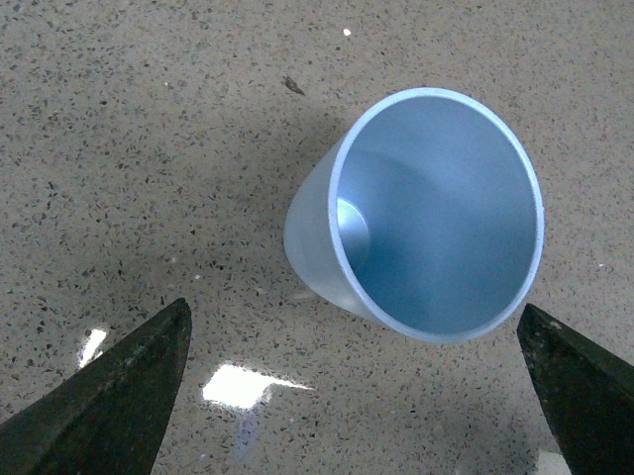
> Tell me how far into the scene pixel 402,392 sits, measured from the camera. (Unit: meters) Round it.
Somewhere near 0.22 meters.
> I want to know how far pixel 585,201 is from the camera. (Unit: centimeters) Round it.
The camera is 28 centimeters from pixel 585,201.
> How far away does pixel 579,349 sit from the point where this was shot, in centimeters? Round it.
Close to 8 centimeters.
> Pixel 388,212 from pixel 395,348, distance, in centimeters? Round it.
I get 8 centimeters.
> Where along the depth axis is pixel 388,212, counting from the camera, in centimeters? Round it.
Roughly 20 centimeters from the viewpoint.
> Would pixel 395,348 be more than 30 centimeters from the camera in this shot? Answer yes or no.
no
